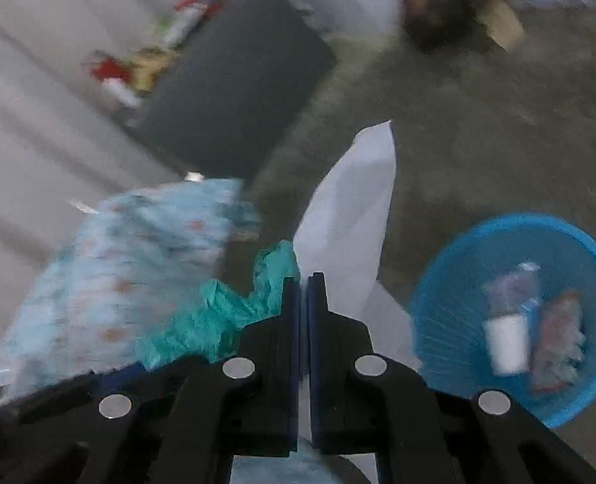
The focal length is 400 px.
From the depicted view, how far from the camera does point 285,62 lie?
106.4 centimetres

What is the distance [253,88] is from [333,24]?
1.342 ft

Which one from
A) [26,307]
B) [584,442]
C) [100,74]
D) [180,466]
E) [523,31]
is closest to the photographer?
[180,466]

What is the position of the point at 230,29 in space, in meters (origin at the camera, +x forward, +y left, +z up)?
(0.927, 0.180, 0.549)

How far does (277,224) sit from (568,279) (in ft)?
2.348

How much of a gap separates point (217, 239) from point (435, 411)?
0.568m

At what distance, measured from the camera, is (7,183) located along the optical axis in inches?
39.05

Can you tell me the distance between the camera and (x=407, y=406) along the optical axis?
6.8 cm

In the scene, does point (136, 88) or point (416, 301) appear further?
point (136, 88)

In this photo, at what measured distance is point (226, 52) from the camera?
0.952 meters

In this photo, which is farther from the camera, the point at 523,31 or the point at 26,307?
the point at 523,31

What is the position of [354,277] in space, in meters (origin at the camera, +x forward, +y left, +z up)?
(0.144, -0.020, -0.013)

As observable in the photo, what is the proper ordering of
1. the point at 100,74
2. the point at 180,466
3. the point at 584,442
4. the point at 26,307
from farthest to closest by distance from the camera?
the point at 100,74, the point at 26,307, the point at 584,442, the point at 180,466

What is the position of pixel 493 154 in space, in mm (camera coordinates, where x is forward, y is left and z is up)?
(699, -381, 160)

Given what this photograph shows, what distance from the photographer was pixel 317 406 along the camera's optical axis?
7.3 cm

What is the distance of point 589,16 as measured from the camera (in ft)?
2.089

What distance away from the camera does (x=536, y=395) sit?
0.450 meters

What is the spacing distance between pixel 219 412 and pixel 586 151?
0.751 m

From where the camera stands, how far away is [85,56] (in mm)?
949

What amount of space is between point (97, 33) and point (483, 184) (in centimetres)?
117.1

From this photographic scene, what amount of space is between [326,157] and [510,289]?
63.3 centimetres

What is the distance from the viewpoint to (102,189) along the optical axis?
1162 millimetres

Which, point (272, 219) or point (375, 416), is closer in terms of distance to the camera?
point (375, 416)
